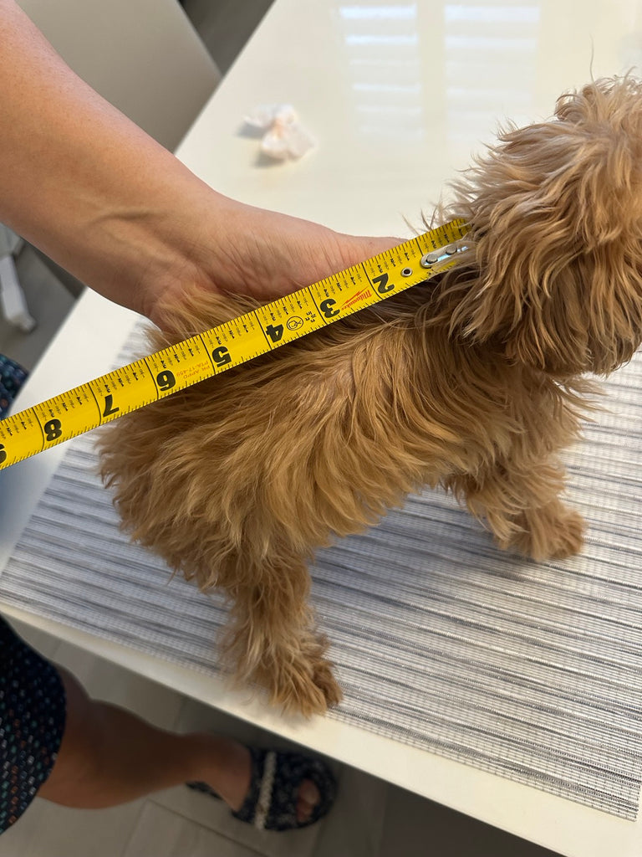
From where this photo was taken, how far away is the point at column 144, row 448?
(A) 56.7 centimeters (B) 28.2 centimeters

A

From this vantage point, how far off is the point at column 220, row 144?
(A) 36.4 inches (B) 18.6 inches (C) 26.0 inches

A

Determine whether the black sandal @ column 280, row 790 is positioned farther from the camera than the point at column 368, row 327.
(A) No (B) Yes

B

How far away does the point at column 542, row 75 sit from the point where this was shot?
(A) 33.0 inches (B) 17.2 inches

A

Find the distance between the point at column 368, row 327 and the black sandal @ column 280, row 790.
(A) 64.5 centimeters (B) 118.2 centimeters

A

